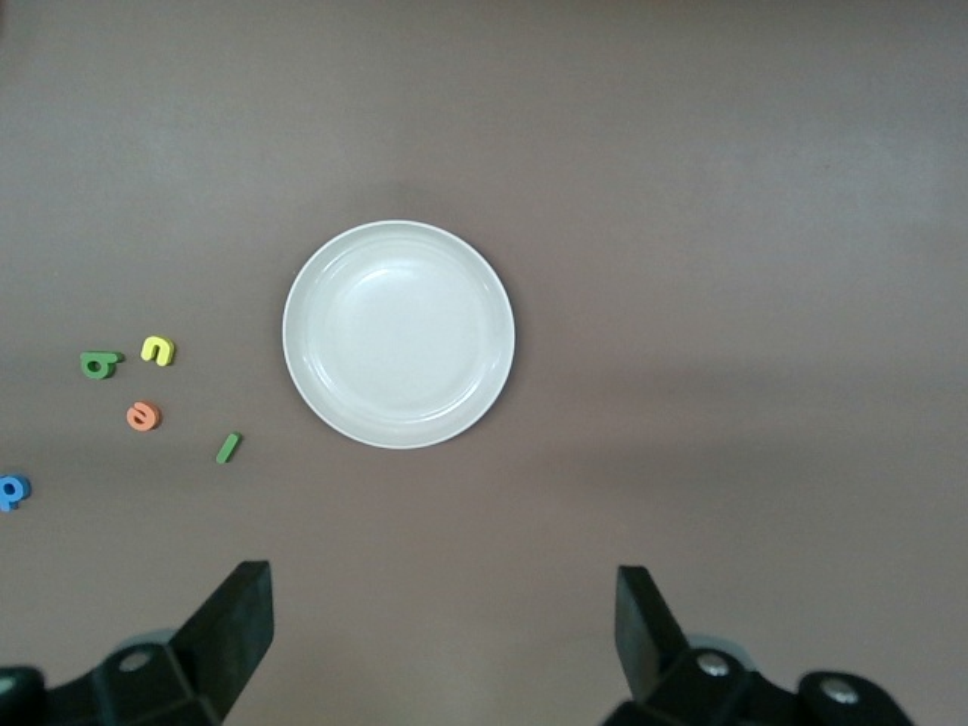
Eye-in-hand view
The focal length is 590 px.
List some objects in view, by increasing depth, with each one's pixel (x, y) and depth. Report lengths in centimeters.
1. yellow toy letter: [158, 348]; 52.2 cm
2. white plate: [398, 335]; 52.4 cm
3. orange toy letter: [144, 416]; 52.9 cm
4. blue toy letter: [14, 489]; 54.6 cm

